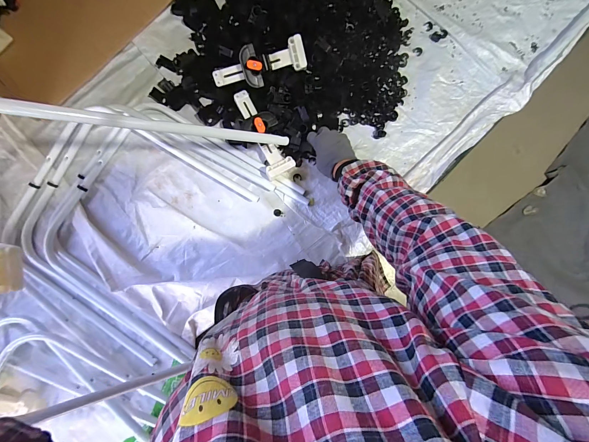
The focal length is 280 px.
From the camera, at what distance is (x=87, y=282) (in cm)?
62.5

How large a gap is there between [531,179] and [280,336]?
1.643 metres

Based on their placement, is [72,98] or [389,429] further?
[72,98]

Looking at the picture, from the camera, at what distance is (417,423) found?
0.133m

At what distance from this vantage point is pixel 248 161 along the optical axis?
25.05 inches

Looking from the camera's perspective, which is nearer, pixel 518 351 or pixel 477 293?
pixel 518 351

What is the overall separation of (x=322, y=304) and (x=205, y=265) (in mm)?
448

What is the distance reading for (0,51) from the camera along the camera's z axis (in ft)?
2.245

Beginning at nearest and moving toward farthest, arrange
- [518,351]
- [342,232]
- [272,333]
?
[518,351]
[272,333]
[342,232]

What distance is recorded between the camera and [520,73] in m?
0.630

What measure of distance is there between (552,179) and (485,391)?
165.3cm

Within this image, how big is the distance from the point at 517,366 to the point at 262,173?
54.3 cm

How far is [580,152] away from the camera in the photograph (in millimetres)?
1319

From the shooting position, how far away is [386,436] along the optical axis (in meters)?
0.135

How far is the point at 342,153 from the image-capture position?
516 millimetres

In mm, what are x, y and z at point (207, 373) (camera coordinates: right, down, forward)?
(-62, 109, 199)

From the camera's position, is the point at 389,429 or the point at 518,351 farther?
the point at 518,351

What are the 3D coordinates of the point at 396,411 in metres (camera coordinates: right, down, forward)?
(0.053, 0.098, 0.143)

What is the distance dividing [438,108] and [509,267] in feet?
1.649

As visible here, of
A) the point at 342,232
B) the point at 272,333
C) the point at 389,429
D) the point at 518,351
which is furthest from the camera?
the point at 342,232

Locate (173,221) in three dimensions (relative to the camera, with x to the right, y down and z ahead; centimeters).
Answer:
(-27.5, 0.1, 63.1)

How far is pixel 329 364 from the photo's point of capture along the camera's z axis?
179 millimetres

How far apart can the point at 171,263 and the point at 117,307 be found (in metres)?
0.146
